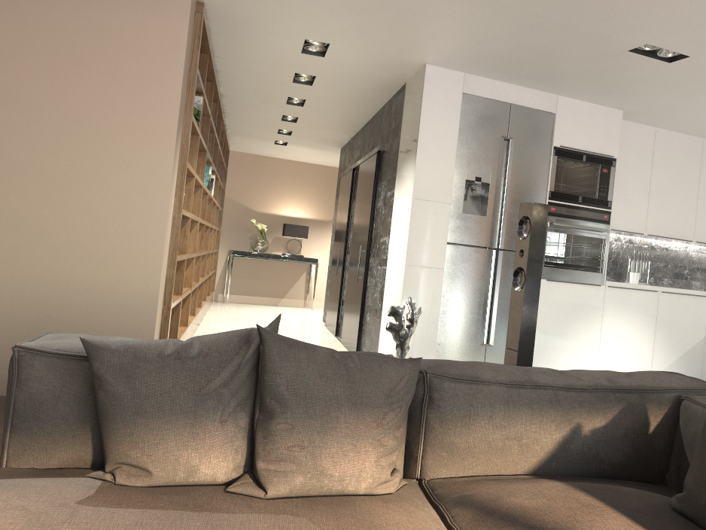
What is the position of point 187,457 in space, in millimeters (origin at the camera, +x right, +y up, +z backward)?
(-375, -438, -1564)

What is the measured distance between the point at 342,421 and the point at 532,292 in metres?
1.19

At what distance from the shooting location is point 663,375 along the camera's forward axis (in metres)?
2.11

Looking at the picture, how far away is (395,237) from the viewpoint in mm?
5414

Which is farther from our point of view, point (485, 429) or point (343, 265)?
point (343, 265)

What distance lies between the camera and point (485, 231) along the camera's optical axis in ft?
17.1

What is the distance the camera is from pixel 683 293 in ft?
19.2

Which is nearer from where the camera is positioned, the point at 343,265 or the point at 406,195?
the point at 406,195

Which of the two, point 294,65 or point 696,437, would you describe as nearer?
point 696,437

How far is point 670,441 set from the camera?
1.96 m

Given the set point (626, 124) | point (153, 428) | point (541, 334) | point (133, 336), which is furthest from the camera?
point (626, 124)

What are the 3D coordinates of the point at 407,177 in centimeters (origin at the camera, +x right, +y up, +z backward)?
(43, 69, -521)

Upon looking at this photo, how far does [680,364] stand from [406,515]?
5.25 m

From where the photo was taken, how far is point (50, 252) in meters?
3.97

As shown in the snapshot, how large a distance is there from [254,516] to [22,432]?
0.70m

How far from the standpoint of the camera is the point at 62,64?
3.95 m

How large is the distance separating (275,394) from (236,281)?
32.4 ft

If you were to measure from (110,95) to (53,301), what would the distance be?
1.23 meters

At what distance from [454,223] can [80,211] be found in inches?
103

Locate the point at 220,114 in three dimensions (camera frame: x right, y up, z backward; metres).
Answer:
(-1.50, 1.71, -7.72)

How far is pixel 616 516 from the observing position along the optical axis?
1.51 meters

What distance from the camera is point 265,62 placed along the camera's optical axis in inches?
218

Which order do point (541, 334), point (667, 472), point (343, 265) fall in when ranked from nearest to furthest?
point (667, 472)
point (541, 334)
point (343, 265)
